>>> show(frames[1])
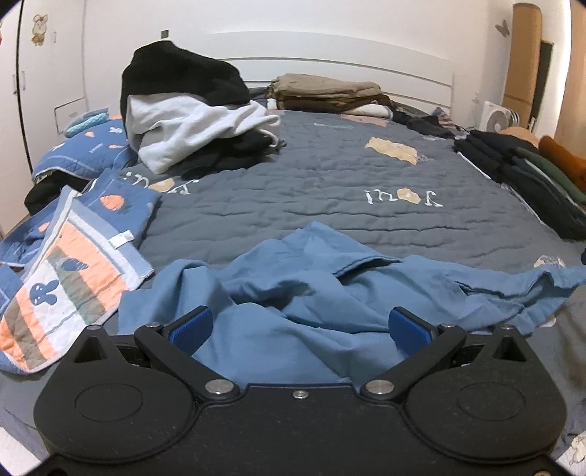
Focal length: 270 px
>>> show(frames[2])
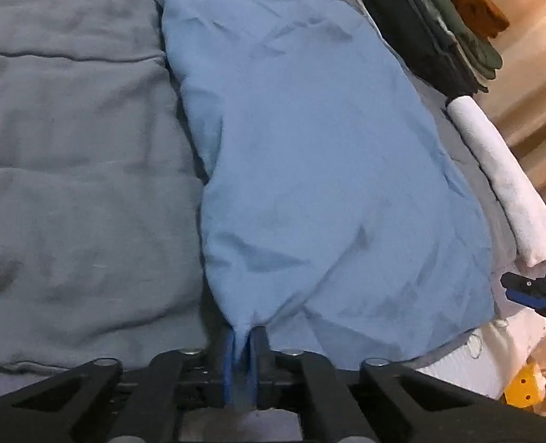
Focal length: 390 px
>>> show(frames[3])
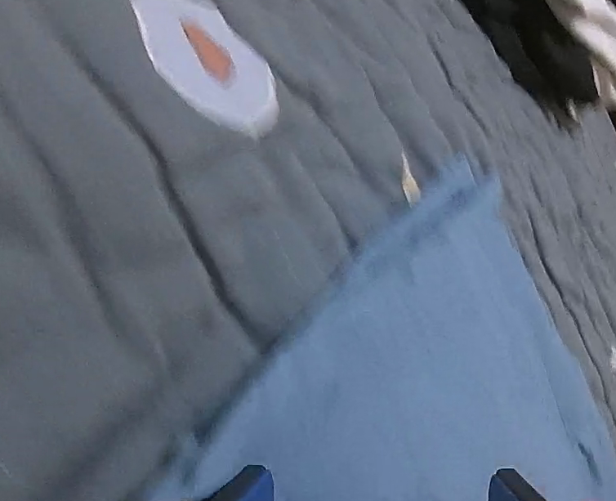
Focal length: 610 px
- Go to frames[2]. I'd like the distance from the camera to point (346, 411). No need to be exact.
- approximately 72 millimetres
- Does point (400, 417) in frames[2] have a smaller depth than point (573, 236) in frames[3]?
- yes
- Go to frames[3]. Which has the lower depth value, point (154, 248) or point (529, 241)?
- point (154, 248)
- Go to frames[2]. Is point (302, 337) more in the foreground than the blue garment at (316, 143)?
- yes
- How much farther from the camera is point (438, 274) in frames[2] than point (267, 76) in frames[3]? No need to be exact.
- 39 millimetres
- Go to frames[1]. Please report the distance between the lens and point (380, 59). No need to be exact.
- approximately 1459 millimetres
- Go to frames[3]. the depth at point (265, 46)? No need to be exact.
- approximately 253 millimetres
